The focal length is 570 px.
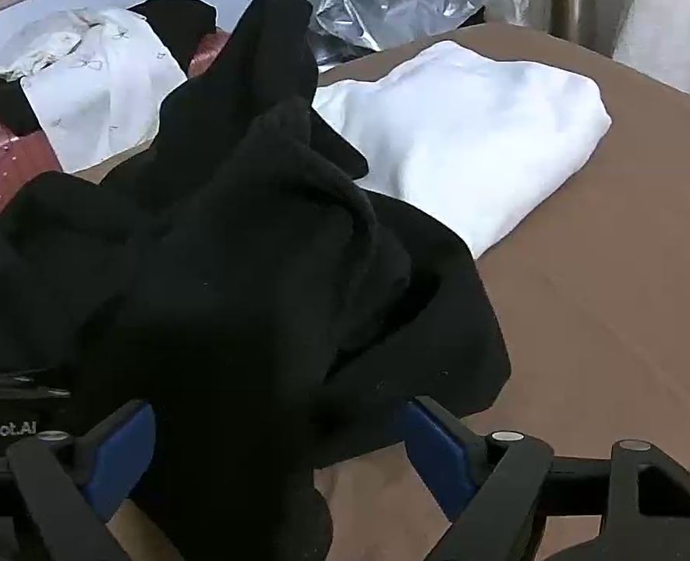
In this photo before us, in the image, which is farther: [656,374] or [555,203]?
[555,203]

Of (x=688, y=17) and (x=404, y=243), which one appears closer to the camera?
(x=404, y=243)

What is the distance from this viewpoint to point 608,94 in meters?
0.686

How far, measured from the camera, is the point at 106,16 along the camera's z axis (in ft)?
2.388

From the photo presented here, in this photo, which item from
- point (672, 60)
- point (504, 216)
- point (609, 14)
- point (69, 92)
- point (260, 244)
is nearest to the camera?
point (260, 244)

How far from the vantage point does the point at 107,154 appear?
0.699 meters

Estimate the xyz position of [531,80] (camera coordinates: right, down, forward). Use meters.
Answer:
(0.196, -0.203, 0.552)

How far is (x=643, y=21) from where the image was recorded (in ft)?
2.800

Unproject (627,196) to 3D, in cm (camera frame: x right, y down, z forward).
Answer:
(28.4, -8.3, 52.9)

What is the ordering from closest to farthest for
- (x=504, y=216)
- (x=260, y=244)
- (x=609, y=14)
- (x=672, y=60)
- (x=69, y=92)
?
1. (x=260, y=244)
2. (x=504, y=216)
3. (x=69, y=92)
4. (x=672, y=60)
5. (x=609, y=14)

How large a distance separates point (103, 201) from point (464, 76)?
0.375 meters

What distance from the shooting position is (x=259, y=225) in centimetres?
33.1

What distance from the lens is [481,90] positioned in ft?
1.771

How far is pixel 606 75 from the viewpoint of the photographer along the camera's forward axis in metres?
0.731

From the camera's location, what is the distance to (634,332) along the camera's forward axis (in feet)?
1.360

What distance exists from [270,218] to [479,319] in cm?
15.3

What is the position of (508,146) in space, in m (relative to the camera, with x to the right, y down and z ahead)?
(0.148, -0.118, 0.496)

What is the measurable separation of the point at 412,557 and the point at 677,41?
93.5cm

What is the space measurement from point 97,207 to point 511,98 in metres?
0.390

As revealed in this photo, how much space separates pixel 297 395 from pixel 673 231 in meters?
0.398

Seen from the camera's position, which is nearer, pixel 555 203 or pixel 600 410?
pixel 600 410

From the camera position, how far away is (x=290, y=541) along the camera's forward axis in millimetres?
308

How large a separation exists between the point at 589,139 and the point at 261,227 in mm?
386
